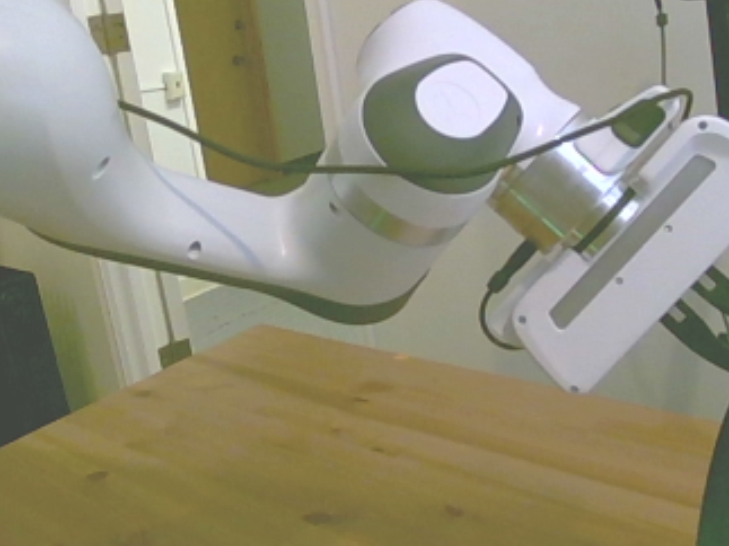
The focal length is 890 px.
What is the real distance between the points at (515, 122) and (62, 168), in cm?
24.4
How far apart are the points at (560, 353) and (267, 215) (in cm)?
20.6
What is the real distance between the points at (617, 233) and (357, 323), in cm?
17.3
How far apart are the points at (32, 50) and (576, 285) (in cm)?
34.6
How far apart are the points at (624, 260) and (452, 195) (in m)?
0.15
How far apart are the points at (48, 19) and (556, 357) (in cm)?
35.7
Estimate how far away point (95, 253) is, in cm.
49.4
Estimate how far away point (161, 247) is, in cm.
49.9
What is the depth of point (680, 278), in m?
0.55
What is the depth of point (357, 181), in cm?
48.5
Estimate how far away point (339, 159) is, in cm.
49.6
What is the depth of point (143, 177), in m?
0.50
